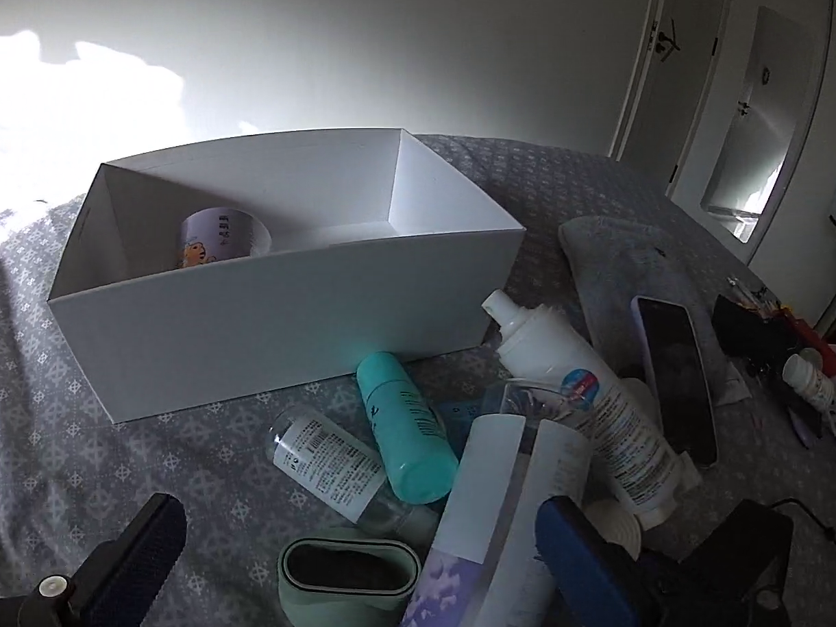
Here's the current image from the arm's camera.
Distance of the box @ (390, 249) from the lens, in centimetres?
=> Close to 24.9 cm.
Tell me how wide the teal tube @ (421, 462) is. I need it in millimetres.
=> Around 39 mm, I'd say.
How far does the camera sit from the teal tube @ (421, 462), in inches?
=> 9.0 in.
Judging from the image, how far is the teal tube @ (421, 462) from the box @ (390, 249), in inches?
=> The distance is about 5.0 in.
